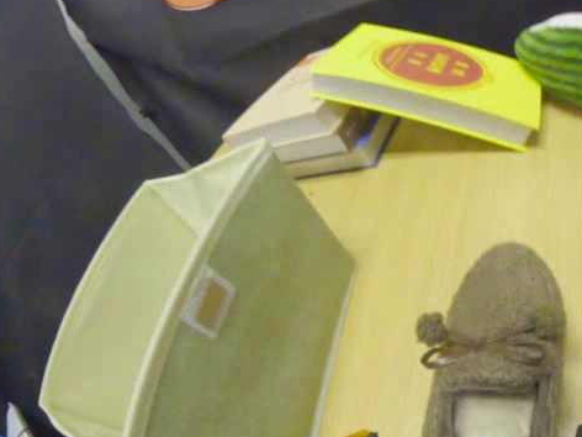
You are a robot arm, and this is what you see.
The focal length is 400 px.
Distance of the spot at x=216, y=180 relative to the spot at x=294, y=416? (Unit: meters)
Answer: Roughly 0.232 m.
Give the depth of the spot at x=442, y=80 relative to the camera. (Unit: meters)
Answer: Roughly 0.427 m.
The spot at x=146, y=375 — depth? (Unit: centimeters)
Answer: Roughly 20.5 cm.
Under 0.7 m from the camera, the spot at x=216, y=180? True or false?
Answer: True.
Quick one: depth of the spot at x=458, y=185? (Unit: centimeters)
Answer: Roughly 41.4 cm.
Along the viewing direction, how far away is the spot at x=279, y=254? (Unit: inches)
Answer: Roughly 12.3 in.
